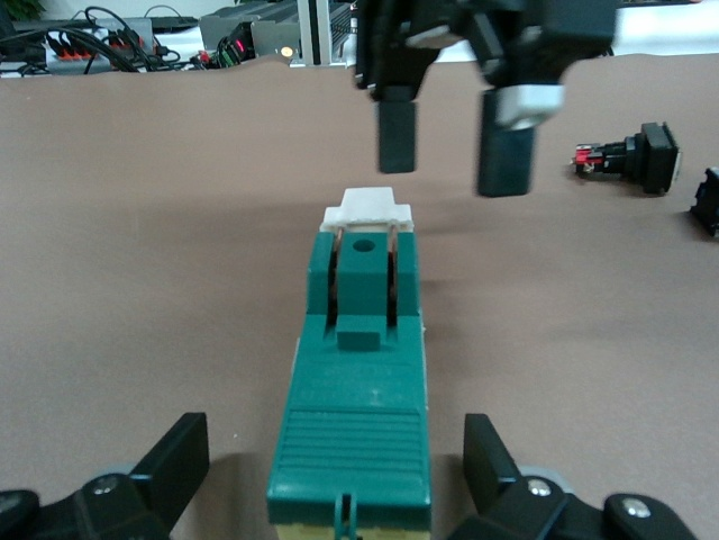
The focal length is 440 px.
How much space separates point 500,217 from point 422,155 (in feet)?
0.367

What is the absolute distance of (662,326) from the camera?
7.71 inches

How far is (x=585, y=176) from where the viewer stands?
322 millimetres

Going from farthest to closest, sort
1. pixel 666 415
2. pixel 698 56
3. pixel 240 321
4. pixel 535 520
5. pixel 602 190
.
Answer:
pixel 698 56, pixel 602 190, pixel 240 321, pixel 666 415, pixel 535 520

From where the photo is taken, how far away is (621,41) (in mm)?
806

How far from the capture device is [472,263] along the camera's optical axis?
23.9cm

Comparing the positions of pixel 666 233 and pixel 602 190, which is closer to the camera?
pixel 666 233

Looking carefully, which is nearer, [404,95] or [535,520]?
[535,520]

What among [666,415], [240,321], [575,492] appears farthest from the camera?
[240,321]

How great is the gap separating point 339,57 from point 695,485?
2.161 feet

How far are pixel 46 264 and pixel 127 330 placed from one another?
0.090 metres

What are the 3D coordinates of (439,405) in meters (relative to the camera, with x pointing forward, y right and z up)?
(0.166, 0.029, -0.050)

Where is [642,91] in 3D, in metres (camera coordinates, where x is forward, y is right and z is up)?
(0.492, 0.318, 0.209)

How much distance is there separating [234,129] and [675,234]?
1.229 feet

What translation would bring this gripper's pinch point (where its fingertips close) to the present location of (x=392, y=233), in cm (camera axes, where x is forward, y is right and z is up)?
(1.4, 2.2, 7.9)

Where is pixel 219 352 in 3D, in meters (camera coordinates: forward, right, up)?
(0.191, -0.063, -0.034)

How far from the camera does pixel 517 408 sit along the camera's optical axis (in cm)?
16.4

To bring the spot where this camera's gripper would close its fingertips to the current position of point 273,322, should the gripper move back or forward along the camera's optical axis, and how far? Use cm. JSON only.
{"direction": "forward", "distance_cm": 4.1}

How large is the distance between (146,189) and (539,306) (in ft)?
0.933

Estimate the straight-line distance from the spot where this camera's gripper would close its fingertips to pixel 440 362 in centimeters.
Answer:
5.3

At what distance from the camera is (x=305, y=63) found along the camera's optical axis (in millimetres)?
618

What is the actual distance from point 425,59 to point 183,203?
0.192 meters

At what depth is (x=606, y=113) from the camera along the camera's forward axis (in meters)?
0.436

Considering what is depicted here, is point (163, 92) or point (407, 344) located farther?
point (163, 92)

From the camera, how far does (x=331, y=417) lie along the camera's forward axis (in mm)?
127

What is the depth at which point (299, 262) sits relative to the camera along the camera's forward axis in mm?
244

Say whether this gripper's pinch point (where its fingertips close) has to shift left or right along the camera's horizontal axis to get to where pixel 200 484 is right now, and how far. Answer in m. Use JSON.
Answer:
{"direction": "left", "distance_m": 0.044}
